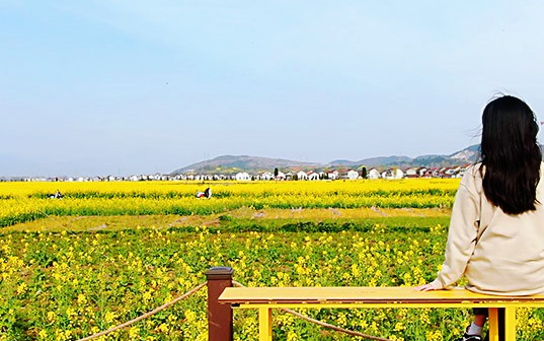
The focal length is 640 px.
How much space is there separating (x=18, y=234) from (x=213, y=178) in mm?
56466

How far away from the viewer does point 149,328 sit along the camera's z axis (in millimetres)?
7082

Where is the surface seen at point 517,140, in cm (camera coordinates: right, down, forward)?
(145, -18, 383)

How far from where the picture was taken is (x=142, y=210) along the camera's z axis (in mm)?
23483

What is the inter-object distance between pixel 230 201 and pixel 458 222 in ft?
75.4

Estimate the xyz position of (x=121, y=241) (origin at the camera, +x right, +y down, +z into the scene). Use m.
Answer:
(-3.54, 1.65, 14.76)

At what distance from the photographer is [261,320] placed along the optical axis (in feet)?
13.5

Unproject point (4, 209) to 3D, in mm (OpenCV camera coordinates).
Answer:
(-9877, 1445, 23064)

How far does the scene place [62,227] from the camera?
776 inches

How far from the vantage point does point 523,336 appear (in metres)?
6.29

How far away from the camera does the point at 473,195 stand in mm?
3922

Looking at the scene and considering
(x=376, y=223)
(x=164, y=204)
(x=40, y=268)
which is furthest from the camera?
(x=164, y=204)

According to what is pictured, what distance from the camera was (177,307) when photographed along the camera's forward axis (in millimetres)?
7546

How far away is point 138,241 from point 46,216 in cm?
1021

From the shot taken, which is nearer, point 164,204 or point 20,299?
point 20,299

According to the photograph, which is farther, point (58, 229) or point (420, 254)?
point (58, 229)

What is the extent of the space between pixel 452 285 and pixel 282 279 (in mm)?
5122

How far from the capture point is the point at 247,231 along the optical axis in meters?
17.6

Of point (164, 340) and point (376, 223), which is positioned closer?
point (164, 340)

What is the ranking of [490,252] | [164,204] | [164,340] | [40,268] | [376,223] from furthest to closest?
[164,204] → [376,223] → [40,268] → [164,340] → [490,252]

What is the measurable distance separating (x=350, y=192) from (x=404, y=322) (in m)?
25.4

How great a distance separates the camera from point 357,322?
6672 millimetres

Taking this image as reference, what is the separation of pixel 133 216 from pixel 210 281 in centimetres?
1854
